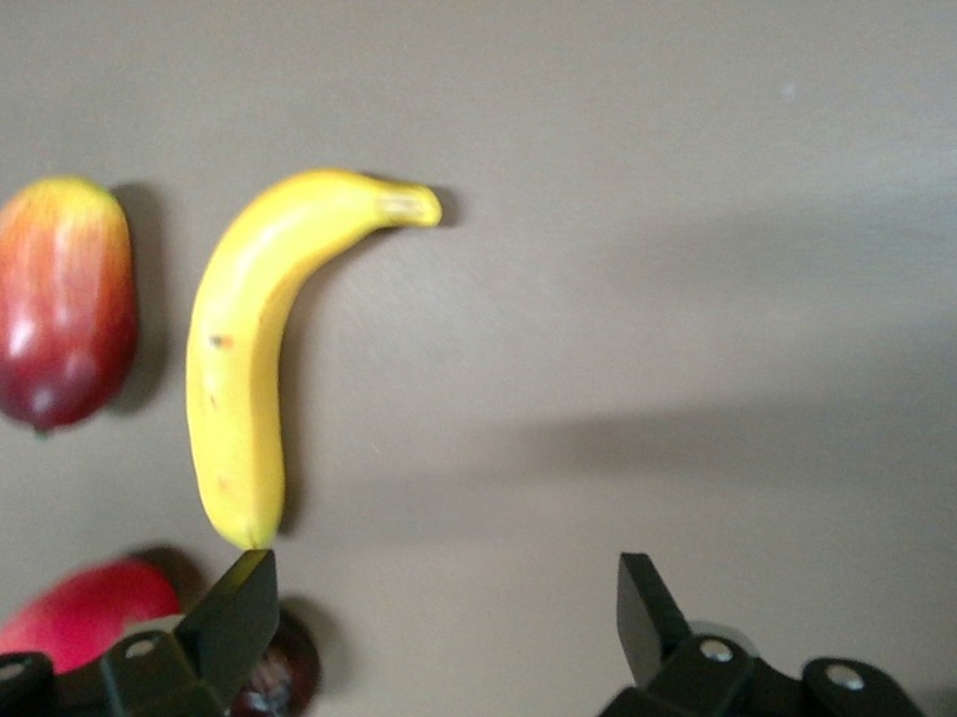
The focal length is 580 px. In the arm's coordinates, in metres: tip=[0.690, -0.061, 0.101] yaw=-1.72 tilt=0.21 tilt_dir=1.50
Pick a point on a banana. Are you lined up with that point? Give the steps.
Banana: pixel (247, 359)
Spot straight below the gripper: (510, 474)
Gap right in the image: about -0.110 m
Gap up in the image: about 0.057 m
Image right, in the arm's axes = (cos(yaw), sin(yaw)) = (cos(-1.72), sin(-1.72)) = (-0.149, -0.989)
Image up, in the arm's axes = (-sin(yaw), cos(yaw)) = (0.989, -0.149)
Move = gap right * image right + gap up * image up = -0.110 * (-0.149, -0.989) + 0.057 * (0.989, -0.149) = (0.073, 0.100) m
Target = tip + move = (0.690, -0.061) + (0.073, 0.100) = (0.763, 0.039) m
Length of the move = sqrt(0.073^2 + 0.100^2) = 0.124 m
Lined up (within 0.02 m)? 0.124 >= 0.02, so no
